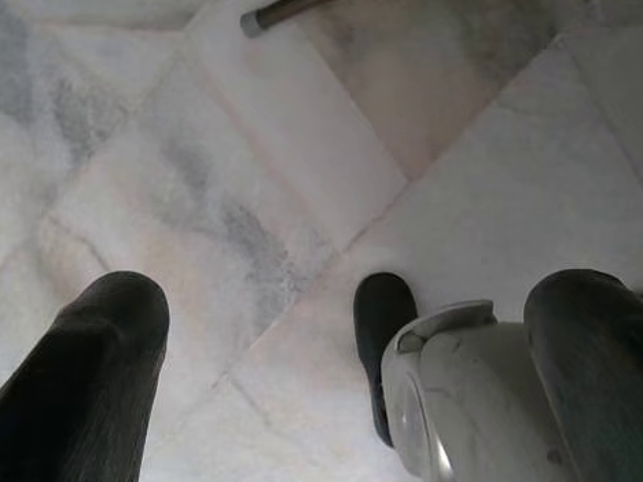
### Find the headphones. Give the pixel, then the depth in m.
The camera can't see the headphones from here.

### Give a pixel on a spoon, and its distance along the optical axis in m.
I don't see a spoon.

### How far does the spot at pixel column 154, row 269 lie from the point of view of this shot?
approximately 0.617 meters

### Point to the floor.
column 278, row 120

